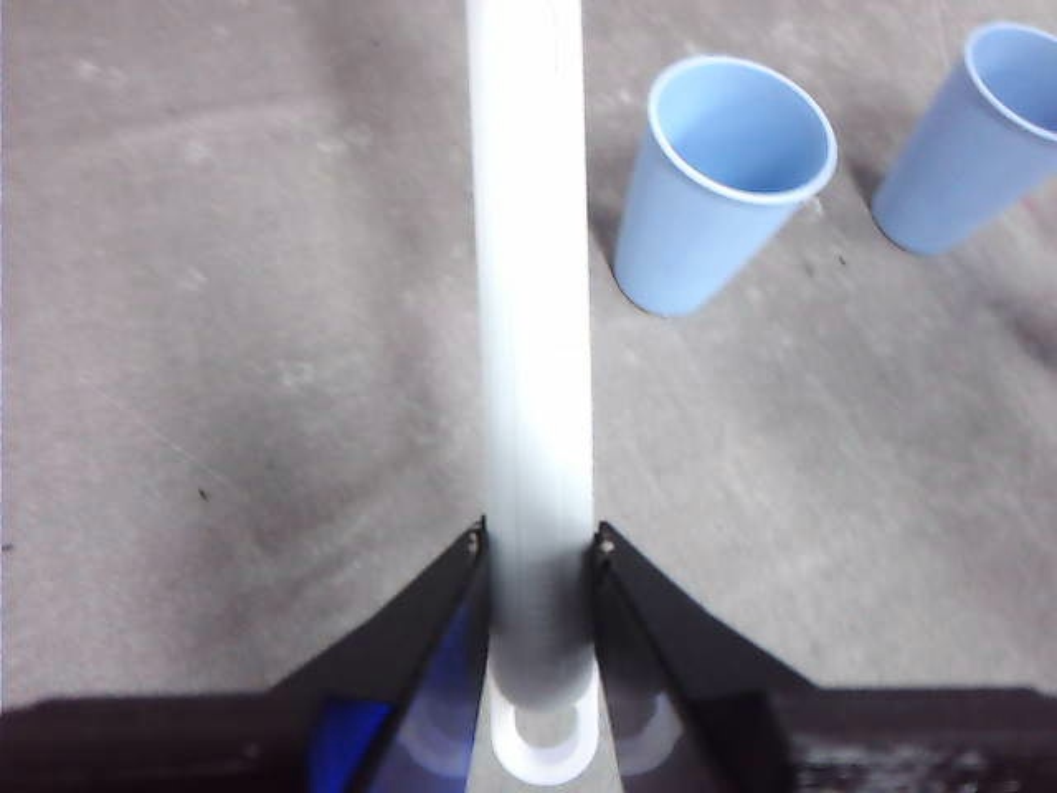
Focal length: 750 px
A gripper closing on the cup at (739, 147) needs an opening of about 7 cm.
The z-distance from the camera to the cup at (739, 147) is 37 cm.
